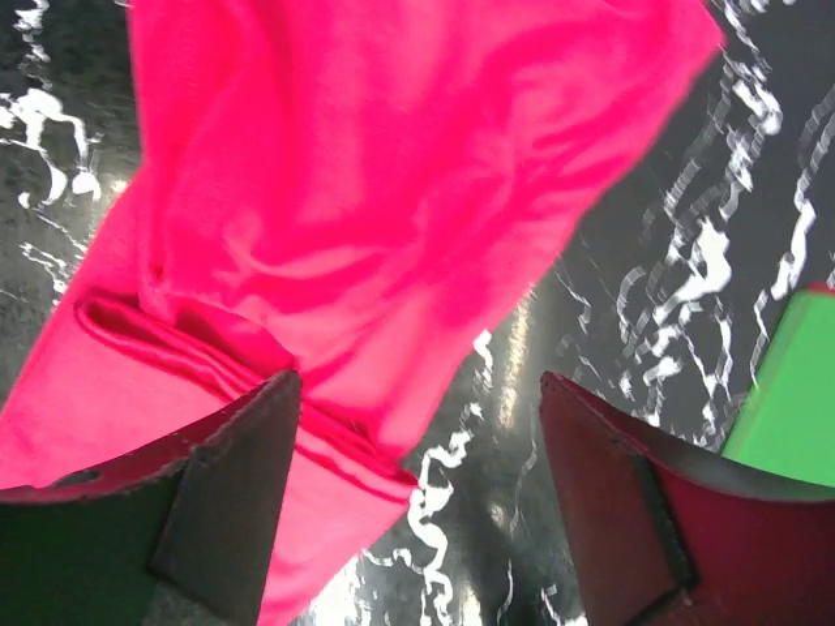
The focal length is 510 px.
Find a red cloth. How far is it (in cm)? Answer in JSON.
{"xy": [367, 172], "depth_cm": 20.9}
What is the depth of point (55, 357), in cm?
21.4
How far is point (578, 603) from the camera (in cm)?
34.7
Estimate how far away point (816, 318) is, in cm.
29.6
